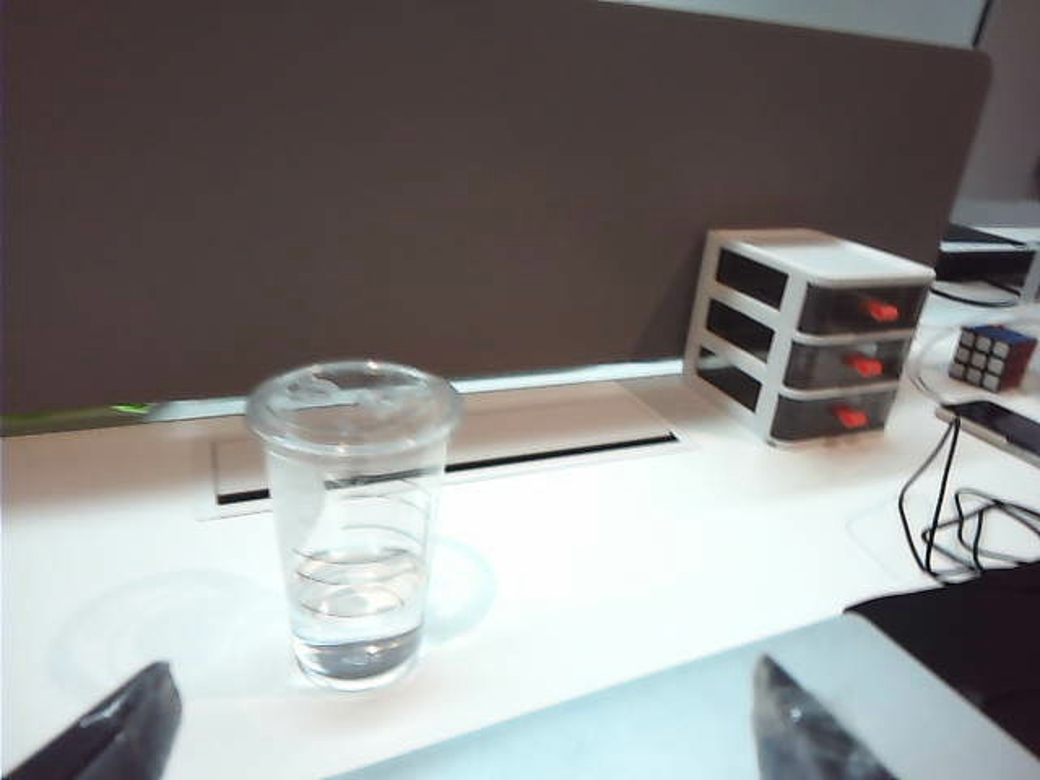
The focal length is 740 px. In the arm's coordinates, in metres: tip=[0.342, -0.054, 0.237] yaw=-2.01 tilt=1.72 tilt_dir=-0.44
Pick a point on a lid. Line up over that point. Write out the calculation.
Lid: pixel (355, 403)
Spot straight below the gripper: below the picture
Gap right in the picture ≈ -0.070 m
Gap up in the picture ≈ 0.232 m
Picture right, in the arm's axes = (cos(yaw), sin(yaw)) = (cos(-2.01), sin(-2.01)) = (-0.425, -0.905)
Picture up, in the arm's axes = (-sin(yaw), cos(yaw)) = (0.905, -0.425)
Move = gap right × picture right + gap up × picture up = -0.070 × (-0.425, -0.905) + 0.232 × (0.905, -0.425) = (0.240, -0.035) m
New position = tip + move = (0.342, -0.054) + (0.240, -0.035) = (0.582, -0.089) m
Distance to move = √(0.240² + (-0.035)²) = 0.243 m
Lined up to begin with (within 0.02 m)? 0.243 ≥ 0.02, so no
